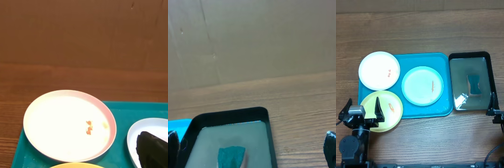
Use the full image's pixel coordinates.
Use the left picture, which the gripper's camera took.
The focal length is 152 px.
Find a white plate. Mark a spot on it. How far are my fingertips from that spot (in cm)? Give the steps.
Where the fingertips would meet: pixel (62, 138), depth ≈ 9.5 cm
White plate: pixel (69, 123), depth ≈ 32.7 cm
Forward = object depth - fingertip depth = 32.7 - 9.5 = 23.2 cm
Right of the fingertips ≈ 1.3 cm
Down from the fingertips ≈ 5.1 cm
Distance = sqrt(forward^2 + right^2 + down^2) = sqrt(23.2^2 + 1.3^2 + 5.1^2) = 23.8 cm
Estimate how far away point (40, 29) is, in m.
0.557
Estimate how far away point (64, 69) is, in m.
0.591
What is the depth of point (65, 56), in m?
0.603
